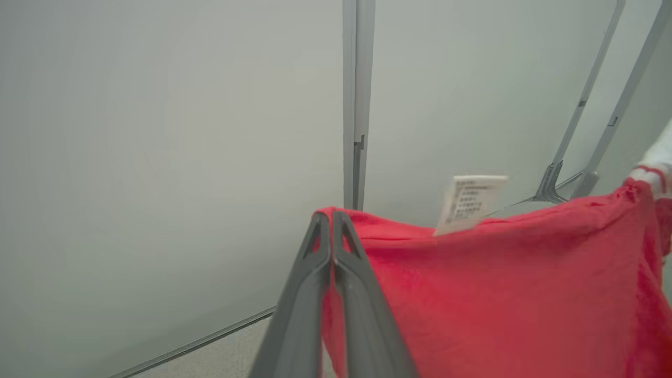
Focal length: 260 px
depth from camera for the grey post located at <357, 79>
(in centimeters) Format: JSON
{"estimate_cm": 52.4}

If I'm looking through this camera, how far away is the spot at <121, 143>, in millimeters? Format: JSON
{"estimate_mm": 376}

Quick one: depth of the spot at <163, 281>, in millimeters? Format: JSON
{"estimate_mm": 507}

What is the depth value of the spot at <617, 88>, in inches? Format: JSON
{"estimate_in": 33.8}

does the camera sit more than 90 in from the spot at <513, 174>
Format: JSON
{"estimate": false}

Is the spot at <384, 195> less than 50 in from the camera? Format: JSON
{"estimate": true}

